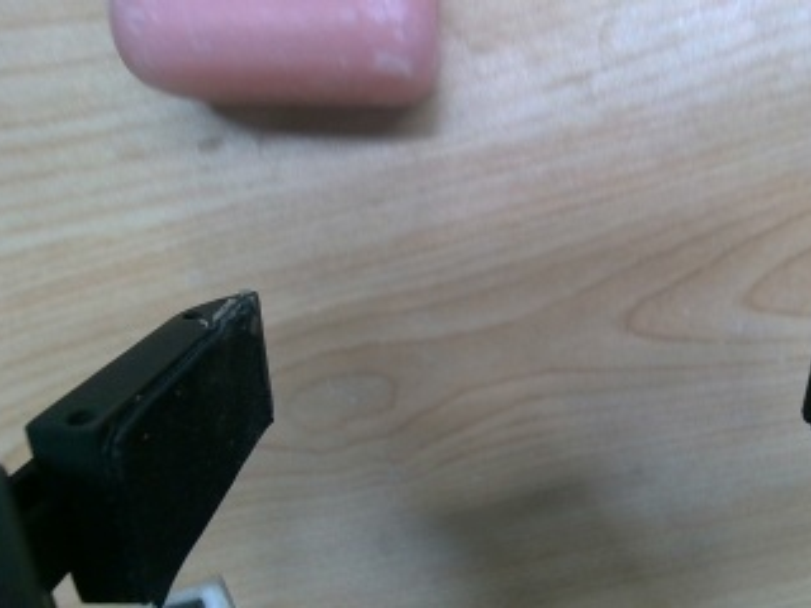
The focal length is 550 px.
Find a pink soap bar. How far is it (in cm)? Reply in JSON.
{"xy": [224, 51], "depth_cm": 8.6}
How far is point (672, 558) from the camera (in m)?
0.133
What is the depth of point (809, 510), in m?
0.133
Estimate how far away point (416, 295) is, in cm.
12.1
